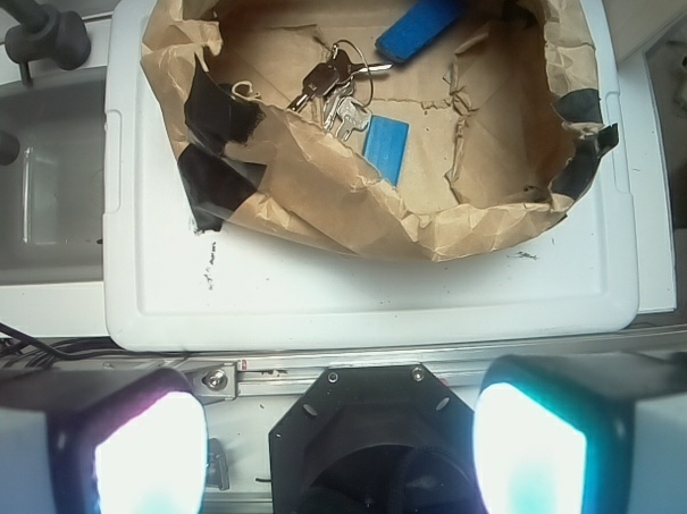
What's the distance from my viewpoint to the surface at (424, 269), in inches? -> 11.4 in.
If I'm looking through this camera, how far away is the surface at (544, 313), in inches? -> 11.5 in.
Give the depth of the blue sponge at pixel (418, 24) relative to the camera. I need it in inches. -> 11.2 in.
the camera and the surface at (421, 173) more than 30 in apart? True or false? -> False.
What distance separates the surface at (467, 49) from the camera, in inches? -> 11.4 in.
In this picture, how far from the camera is the surface at (451, 355), in inches? -> 11.4 in.
In three-dimensional space, how far apart are the blue sponge at pixel (418, 24) and the surface at (424, 269), in inches? -> 7.5 in.
How much distance separates the camera from the surface at (550, 336), in inches? -> 11.6 in.
